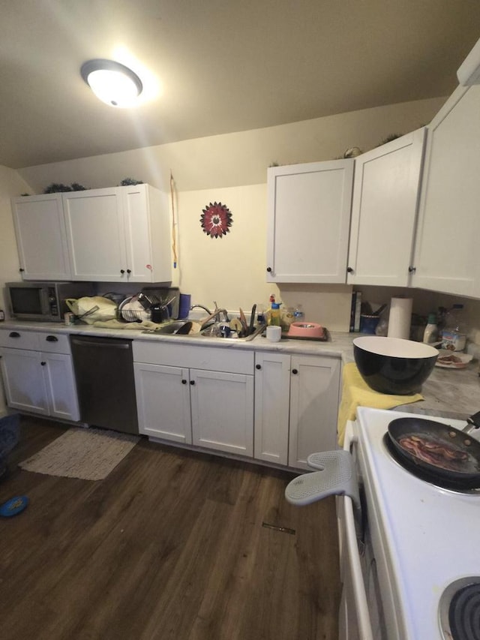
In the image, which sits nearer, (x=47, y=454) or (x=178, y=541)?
(x=178, y=541)

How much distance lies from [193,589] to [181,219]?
2.44 metres

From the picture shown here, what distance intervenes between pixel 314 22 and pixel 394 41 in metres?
0.39

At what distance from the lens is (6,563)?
1.20m

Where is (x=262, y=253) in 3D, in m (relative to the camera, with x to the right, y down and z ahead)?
(0.19, -0.56, 2.11)

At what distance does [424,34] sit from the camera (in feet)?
3.47

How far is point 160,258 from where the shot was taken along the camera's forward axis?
7.13ft

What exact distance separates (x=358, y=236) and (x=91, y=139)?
2091 millimetres

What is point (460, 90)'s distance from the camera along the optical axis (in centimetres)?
92

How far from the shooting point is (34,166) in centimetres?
234

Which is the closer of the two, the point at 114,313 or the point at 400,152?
the point at 400,152

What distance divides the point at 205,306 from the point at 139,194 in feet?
3.52

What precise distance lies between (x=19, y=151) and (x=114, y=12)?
1.77 meters

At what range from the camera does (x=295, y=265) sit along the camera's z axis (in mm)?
1729

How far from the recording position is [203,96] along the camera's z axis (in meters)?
1.43

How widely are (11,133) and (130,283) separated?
1.34 meters

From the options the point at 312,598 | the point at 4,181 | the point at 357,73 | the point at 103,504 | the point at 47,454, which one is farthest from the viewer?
the point at 4,181

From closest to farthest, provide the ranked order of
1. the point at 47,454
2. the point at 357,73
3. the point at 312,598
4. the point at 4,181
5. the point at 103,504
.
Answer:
1. the point at 312,598
2. the point at 357,73
3. the point at 103,504
4. the point at 47,454
5. the point at 4,181

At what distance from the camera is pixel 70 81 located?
1319 mm

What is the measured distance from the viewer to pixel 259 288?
7.09 ft

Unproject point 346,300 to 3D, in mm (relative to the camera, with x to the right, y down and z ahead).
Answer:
(833, -152, 1922)

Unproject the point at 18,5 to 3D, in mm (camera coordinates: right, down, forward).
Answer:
(-857, -1215, 953)

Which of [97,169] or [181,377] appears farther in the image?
[97,169]
